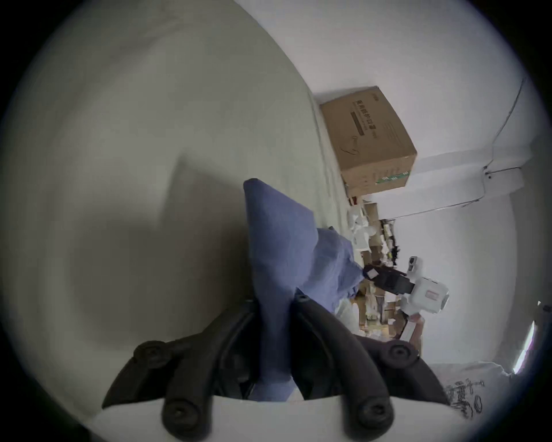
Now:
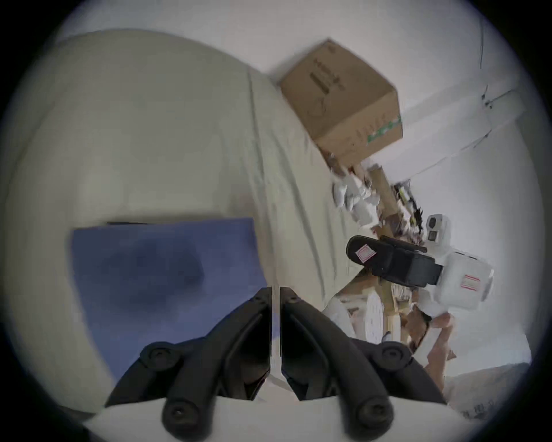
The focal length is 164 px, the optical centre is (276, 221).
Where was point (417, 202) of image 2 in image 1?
[396, 240]
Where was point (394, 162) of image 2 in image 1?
[388, 202]
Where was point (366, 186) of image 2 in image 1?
[364, 216]
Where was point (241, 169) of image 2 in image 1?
[322, 190]
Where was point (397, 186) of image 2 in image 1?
[382, 222]
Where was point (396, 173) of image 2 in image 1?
[387, 213]
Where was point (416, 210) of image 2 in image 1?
[394, 246]
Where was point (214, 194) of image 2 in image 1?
[316, 206]
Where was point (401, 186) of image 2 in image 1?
[386, 223]
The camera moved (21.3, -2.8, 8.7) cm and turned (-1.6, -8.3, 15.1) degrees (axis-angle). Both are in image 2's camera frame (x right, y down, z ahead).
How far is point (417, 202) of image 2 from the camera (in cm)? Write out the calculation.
In image 1: (396, 240)
Lens distortion: too large to triangulate
Depth by eye ≈ 223.9 cm
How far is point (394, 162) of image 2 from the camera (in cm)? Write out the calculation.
In image 1: (388, 202)
Lens distortion: too large to triangulate
Depth by eye ≈ 196.1 cm
